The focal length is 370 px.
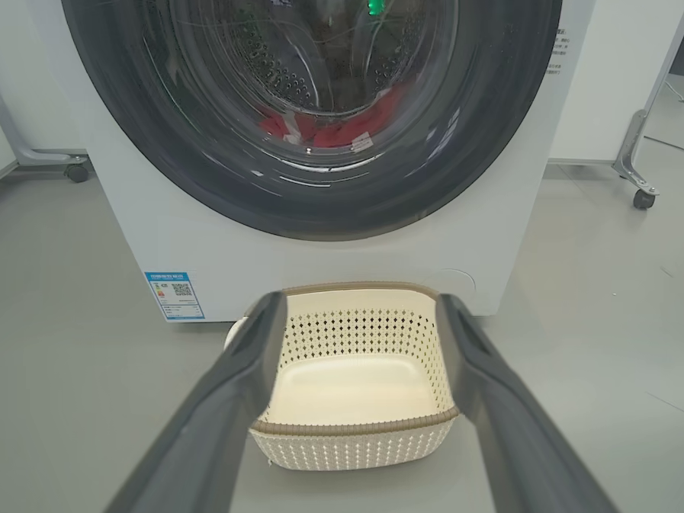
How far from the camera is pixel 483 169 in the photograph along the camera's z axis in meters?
0.441

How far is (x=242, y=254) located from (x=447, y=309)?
1.673 ft

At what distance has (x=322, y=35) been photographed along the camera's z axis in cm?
45.0

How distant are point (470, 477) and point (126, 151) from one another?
0.602 metres

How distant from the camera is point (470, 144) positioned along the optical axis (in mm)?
422

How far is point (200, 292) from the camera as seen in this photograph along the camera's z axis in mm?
623

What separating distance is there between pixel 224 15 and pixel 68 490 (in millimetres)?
605

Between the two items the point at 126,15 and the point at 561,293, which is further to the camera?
the point at 561,293

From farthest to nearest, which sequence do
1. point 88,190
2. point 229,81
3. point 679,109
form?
point 679,109, point 88,190, point 229,81

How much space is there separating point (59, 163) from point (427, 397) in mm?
1245

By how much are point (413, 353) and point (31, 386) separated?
0.610 meters

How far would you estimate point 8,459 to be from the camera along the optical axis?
500 mm

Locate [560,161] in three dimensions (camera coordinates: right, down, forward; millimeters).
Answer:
(676, -295, 1114)

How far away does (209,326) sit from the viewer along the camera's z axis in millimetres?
694

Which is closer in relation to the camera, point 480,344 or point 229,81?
point 480,344

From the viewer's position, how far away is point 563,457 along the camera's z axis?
0.183 ft

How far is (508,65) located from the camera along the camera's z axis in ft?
1.221

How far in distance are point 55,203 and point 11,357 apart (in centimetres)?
56.8

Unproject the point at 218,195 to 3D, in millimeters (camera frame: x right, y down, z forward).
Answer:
(-152, -75, 474)

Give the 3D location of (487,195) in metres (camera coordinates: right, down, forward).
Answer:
(0.201, -0.084, 0.504)

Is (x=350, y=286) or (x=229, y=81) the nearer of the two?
(x=229, y=81)

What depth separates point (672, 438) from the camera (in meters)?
0.488

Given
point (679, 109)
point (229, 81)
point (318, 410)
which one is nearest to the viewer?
point (229, 81)
